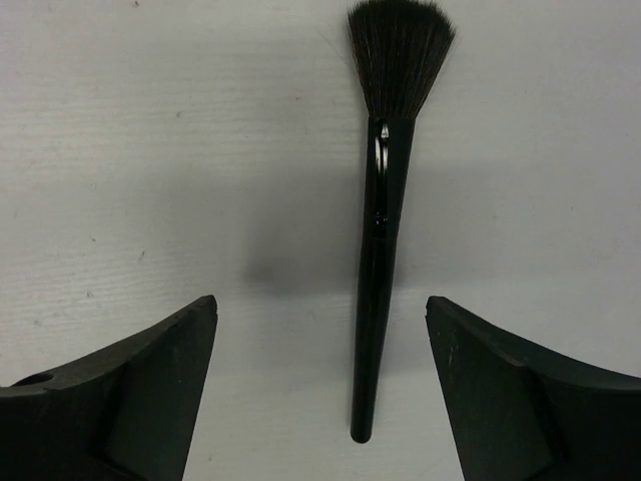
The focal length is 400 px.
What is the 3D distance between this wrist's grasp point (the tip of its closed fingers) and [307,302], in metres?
0.027

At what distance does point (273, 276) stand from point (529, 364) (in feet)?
0.362

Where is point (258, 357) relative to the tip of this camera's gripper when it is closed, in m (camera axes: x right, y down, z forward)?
(-0.029, 0.029, 0.032)

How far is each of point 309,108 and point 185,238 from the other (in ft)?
0.236

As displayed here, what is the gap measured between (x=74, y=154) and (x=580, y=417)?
170mm

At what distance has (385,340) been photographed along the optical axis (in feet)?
0.605

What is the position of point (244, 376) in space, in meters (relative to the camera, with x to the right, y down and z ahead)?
(-0.038, 0.062, 0.183)

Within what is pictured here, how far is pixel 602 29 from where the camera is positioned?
0.151 meters

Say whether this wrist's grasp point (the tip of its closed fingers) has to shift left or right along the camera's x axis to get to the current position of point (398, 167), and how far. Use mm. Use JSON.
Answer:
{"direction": "right", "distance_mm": 30}

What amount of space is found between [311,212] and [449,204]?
59 mm

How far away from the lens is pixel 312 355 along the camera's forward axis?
0.602 ft

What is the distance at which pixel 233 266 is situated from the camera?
6.54 inches

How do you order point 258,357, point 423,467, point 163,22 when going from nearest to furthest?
point 163,22 < point 258,357 < point 423,467

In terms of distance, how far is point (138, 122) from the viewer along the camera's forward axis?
5.71 inches

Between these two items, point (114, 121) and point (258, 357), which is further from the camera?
point (258, 357)

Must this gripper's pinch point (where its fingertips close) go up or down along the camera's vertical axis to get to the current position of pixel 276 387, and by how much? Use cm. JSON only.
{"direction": "down", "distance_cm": 4.5}

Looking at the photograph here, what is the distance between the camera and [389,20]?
0.136m

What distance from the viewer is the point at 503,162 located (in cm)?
16.4

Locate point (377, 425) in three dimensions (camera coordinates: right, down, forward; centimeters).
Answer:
(2.6, 9.3, 20.0)

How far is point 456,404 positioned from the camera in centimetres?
11.7

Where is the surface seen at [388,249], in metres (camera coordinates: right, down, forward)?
(0.025, 0.002, 0.160)

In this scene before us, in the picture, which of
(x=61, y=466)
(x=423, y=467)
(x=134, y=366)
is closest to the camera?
(x=61, y=466)

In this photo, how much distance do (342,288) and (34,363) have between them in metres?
0.139

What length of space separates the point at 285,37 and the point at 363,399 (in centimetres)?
15.6

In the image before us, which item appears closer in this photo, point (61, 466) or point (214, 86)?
point (61, 466)

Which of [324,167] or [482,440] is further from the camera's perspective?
[324,167]

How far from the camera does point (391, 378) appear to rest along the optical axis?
0.192m
